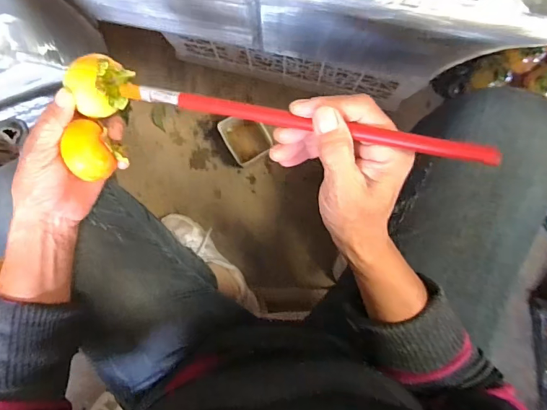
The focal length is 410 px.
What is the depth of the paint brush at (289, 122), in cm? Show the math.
Opposite edges: (121, 87), (501, 159)
Physical size parallel to the image plane ~ 27.7 cm
Size in pixels = sqrt((501 - 121)**2 + (159 - 87)**2) = 387 px
Depth = focal length * physical size / size in pixels = 410 * 27.7 / 387 = 29.3 cm
